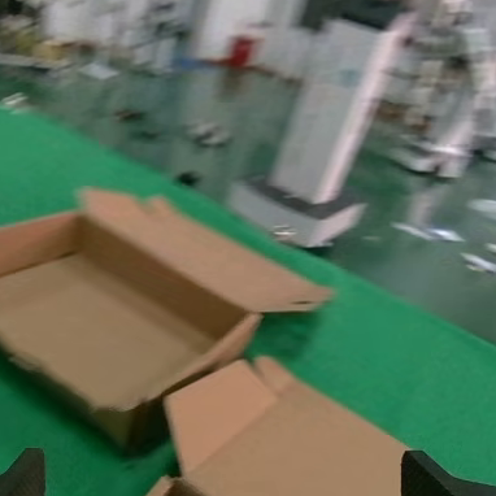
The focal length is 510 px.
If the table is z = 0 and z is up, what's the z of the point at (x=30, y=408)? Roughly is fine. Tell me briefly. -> Measured up from the table, the point at (x=30, y=408) is at 0 cm.
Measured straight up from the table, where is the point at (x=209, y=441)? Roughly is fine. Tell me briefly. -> The point at (x=209, y=441) is 4 cm above the table.
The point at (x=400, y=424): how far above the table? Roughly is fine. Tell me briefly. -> Measured up from the table, the point at (x=400, y=424) is at 0 cm.
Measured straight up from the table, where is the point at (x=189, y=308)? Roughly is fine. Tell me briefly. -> Relative to the table, the height of the point at (x=189, y=308) is 2 cm.
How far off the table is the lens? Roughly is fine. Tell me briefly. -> The lens's height over the table is 31 cm.
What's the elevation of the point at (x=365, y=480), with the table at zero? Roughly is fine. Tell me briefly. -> The point at (x=365, y=480) is 2 cm above the table.
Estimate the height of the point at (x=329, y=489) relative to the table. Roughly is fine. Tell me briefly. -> The point at (x=329, y=489) is 3 cm above the table.
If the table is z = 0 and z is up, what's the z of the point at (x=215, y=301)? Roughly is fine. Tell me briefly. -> Measured up from the table, the point at (x=215, y=301) is at 4 cm.
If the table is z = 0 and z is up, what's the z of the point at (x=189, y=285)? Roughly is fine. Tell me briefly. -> Measured up from the table, the point at (x=189, y=285) is at 4 cm.
